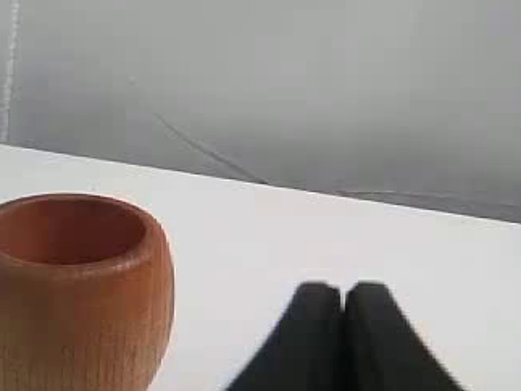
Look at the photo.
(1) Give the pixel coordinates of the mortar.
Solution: (x=60, y=327)
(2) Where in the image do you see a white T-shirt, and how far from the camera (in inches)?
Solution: can't see any white T-shirt
